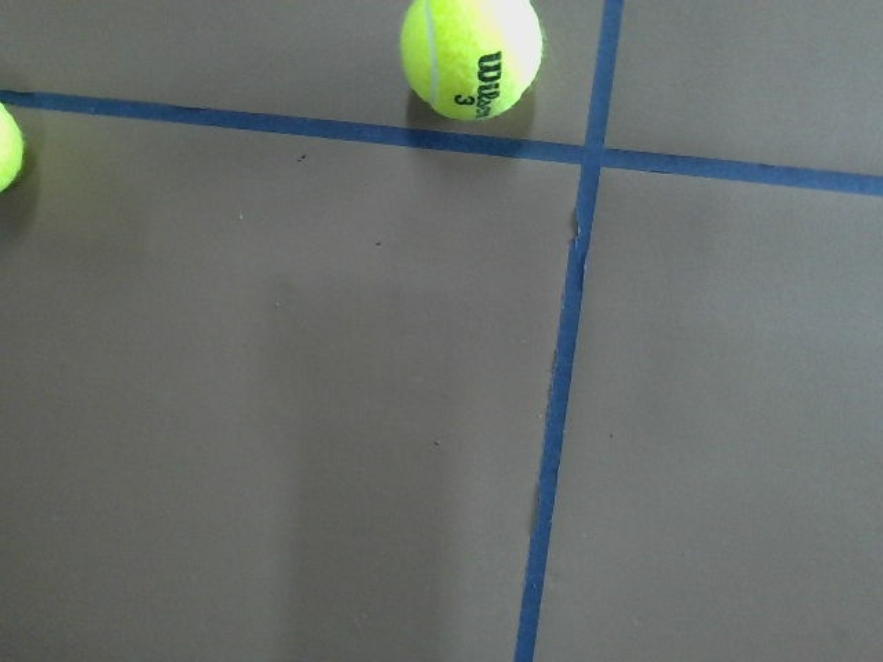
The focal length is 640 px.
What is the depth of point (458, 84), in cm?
29.5
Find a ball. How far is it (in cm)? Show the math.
Position in the image: (471, 51)
Opposite edges: (402, 59), (540, 59)
Apparent size = 540 - 402 = 138 px
True size: about 6.6 cm
Distance = focal length * true size / apparent size = 640 * 6.6 / 138 = 30.6 cm
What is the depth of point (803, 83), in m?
0.331
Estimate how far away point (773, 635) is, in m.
0.337
